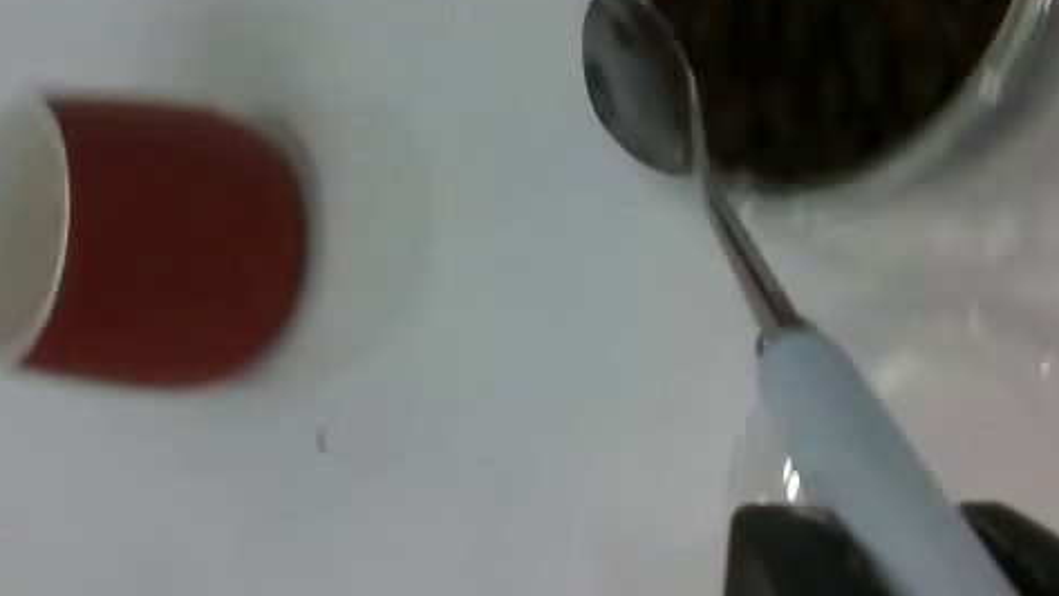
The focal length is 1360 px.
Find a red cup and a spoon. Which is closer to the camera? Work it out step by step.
Red cup: pixel (130, 236), depth ≈ 38.8 cm
Spoon: pixel (860, 467), depth ≈ 11.7 cm
Depths: 11.7 < 38.8
Closer to the camera: spoon
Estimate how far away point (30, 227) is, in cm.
42.8
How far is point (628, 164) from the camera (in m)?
0.348
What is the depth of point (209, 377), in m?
0.436
